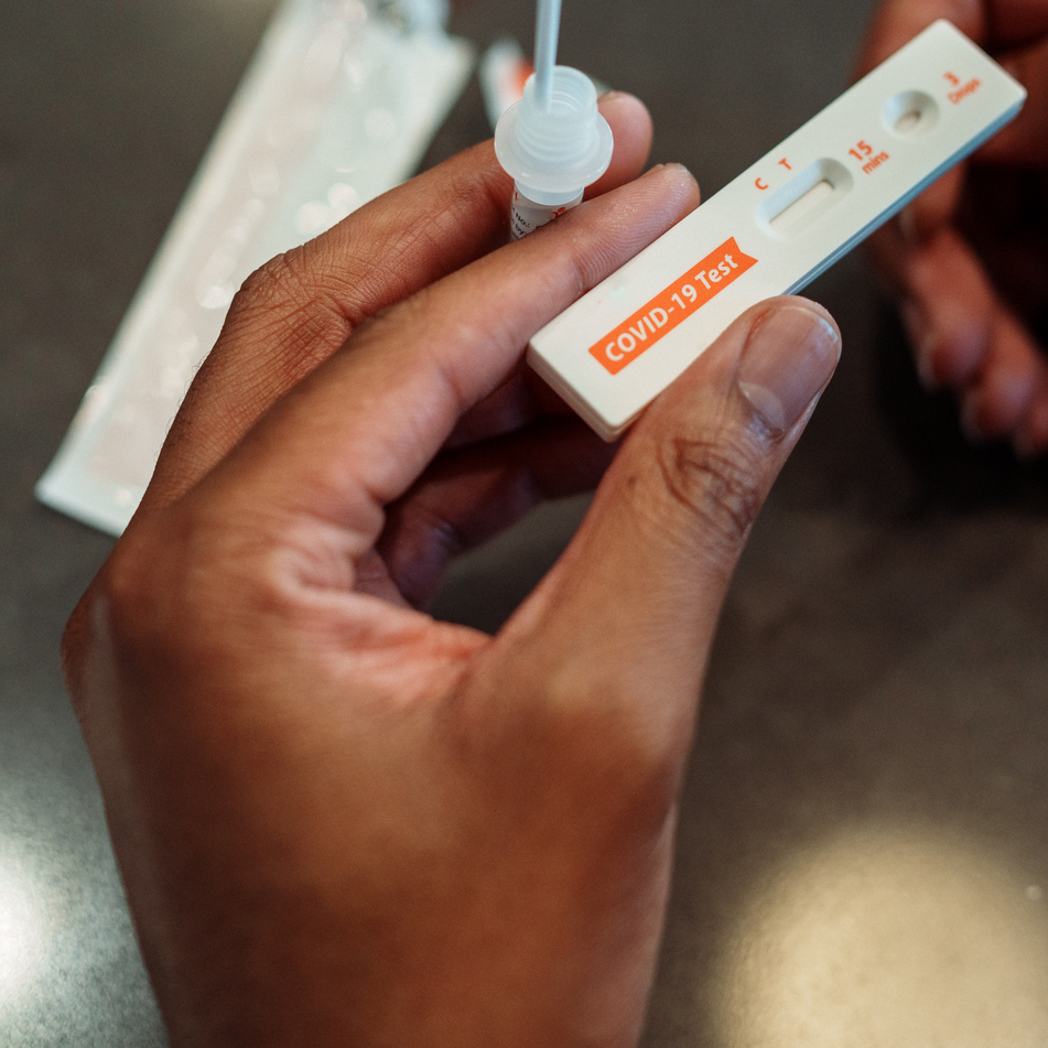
(1) Estimate the physical length of the covid-19 rapid test cassette from the picture. A rough figure will do.
Solution: Maybe 0.06 meters.
(2) depth from camera for the covid-19 rapid test cassette
A rough figure will do.
Solution: Its depth is about 0.19 meters.
